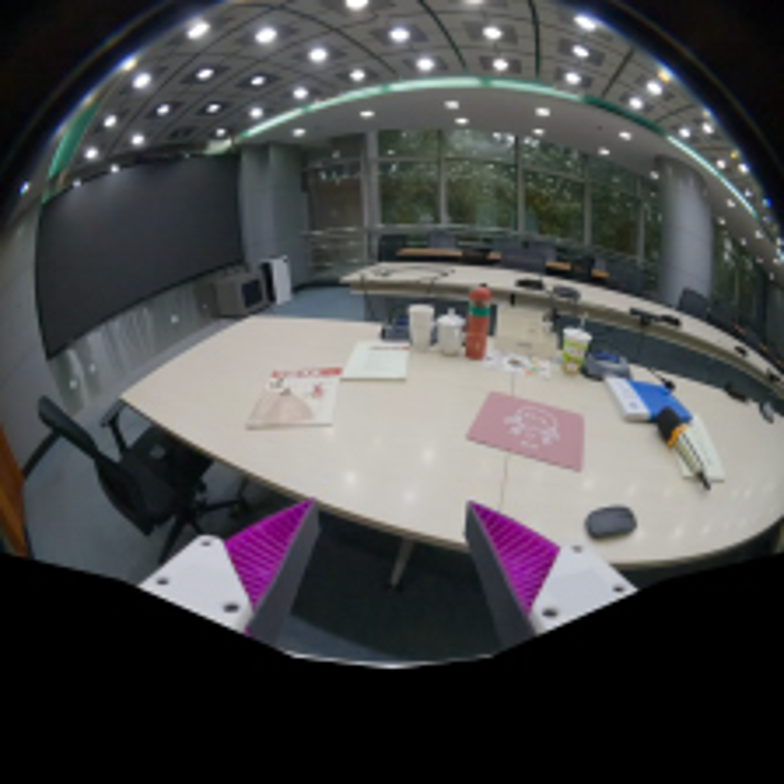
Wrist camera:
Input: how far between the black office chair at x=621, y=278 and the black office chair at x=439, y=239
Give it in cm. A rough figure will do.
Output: 270 cm
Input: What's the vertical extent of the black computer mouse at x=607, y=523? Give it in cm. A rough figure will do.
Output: 2 cm
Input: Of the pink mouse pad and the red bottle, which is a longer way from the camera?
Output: the red bottle
